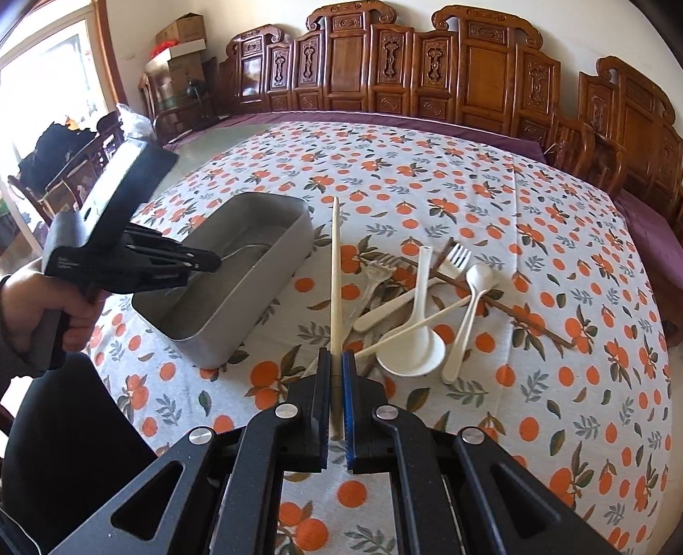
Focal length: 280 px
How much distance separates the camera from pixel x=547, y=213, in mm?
The camera is 356 mm from pixel x=547, y=213.
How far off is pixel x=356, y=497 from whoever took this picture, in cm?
Estimated at 14.6 cm.
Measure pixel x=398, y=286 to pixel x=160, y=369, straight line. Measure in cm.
About 26.1 cm apart.
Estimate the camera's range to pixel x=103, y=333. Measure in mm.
The camera is 259 mm from pixel x=103, y=333.
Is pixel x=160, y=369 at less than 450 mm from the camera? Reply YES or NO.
YES
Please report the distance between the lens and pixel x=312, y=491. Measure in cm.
I'd say 15.1 cm.
